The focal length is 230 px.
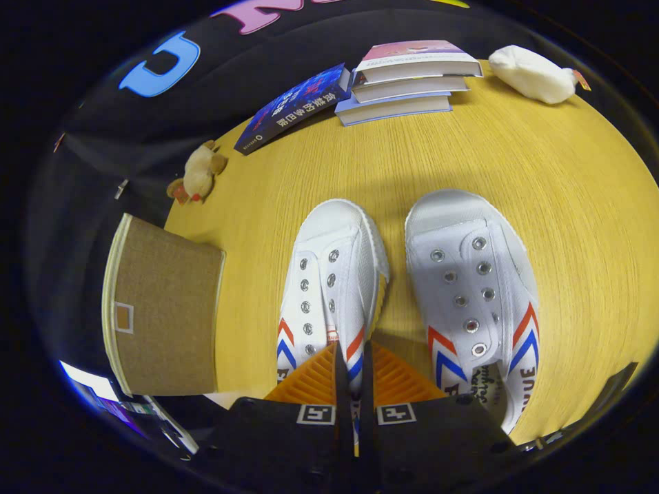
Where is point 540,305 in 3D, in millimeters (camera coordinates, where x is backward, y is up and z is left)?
(-113, -52, -163)

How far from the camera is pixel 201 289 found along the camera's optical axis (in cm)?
28.9

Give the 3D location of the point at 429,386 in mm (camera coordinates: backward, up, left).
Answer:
(-78, -75, -44)

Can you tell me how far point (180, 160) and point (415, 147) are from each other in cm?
106.6

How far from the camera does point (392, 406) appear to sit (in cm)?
6.2

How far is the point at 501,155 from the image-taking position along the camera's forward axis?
171 millimetres

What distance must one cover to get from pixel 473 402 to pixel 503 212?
0.585 ft

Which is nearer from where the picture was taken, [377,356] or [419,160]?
[377,356]

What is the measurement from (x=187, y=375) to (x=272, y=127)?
1.607 feet

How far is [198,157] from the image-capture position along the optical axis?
476mm

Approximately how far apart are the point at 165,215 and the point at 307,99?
1031 millimetres

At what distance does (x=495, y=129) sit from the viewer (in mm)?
183

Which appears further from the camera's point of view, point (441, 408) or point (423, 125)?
point (423, 125)

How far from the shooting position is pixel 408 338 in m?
0.165

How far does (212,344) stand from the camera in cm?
28.5

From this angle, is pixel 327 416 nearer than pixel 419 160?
Yes

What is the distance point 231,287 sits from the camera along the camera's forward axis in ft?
0.990
